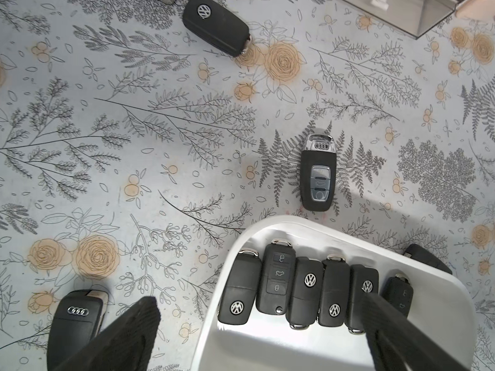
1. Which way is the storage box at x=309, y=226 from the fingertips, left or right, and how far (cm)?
4.3 cm right.
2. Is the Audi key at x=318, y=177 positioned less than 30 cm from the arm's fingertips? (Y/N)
Y.
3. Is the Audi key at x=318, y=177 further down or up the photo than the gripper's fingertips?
Up.
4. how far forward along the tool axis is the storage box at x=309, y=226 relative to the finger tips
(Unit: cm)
About 7.5 cm.
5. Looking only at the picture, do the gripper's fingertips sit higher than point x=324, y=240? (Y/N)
N.
